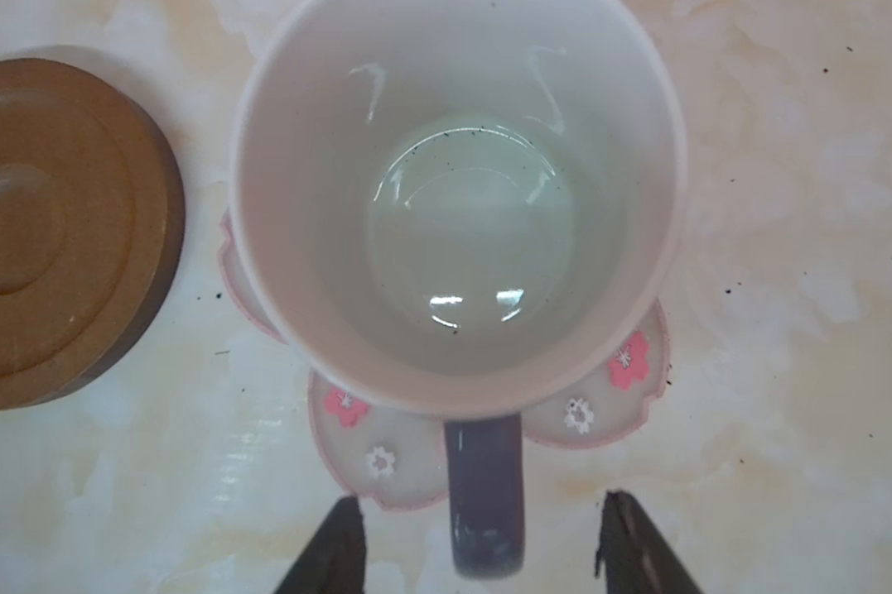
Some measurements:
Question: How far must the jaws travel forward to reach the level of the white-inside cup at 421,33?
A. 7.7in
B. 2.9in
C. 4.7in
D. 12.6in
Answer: B. 2.9in

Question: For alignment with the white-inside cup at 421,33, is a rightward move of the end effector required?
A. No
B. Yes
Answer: A. No

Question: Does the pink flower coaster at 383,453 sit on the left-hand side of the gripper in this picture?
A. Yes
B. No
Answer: A. Yes

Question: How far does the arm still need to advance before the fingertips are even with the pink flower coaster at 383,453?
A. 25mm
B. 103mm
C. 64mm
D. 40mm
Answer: C. 64mm

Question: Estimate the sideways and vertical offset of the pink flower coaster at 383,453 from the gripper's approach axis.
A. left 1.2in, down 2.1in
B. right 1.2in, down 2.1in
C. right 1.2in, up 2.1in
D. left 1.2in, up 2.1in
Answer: A. left 1.2in, down 2.1in

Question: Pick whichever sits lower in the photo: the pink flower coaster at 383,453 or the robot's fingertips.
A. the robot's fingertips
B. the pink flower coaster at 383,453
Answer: A. the robot's fingertips

